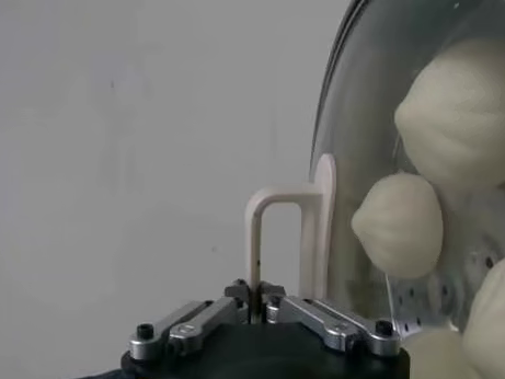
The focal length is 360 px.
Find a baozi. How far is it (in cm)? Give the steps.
Location: (398, 218)
Edges: (376, 182), (429, 270)
Apparent size = √((429 - 376)² + (270 - 182)²) = 103 px
Real size ≈ 7.0 cm
Distance = focal length · real size / apparent size = 360 · 7.0 / 103 = 24.5 cm
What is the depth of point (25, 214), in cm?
49.7
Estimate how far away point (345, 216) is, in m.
0.31
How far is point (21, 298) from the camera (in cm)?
52.4
